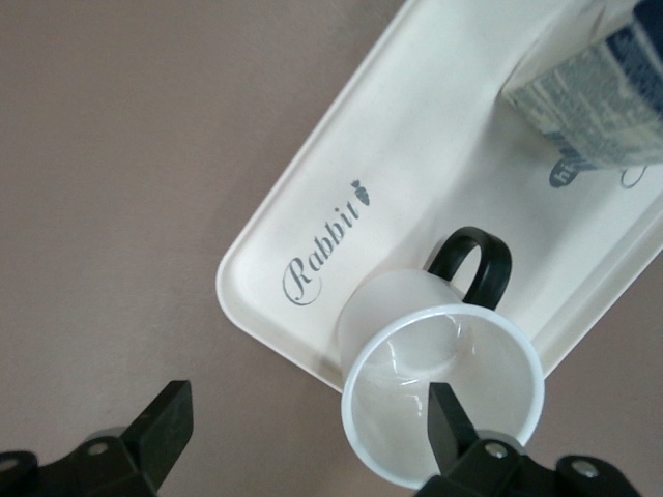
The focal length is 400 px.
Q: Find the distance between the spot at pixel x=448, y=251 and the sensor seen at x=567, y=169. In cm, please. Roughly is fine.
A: Not found.
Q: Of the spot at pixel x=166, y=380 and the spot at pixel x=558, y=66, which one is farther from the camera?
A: spot at pixel x=166, y=380
